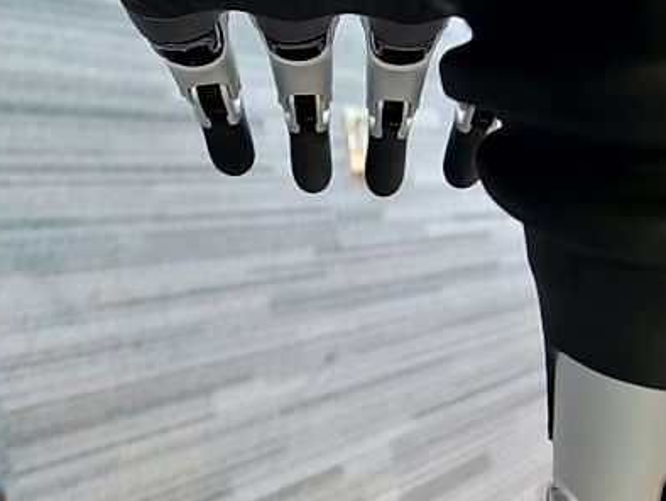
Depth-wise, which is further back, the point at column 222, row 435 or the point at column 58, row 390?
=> The point at column 222, row 435.
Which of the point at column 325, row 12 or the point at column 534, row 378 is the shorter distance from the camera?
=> The point at column 325, row 12.
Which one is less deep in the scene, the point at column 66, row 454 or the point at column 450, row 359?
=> The point at column 66, row 454.
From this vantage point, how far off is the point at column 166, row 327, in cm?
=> 62.1 centimetres.
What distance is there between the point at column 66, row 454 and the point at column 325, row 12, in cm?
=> 57.6 centimetres.
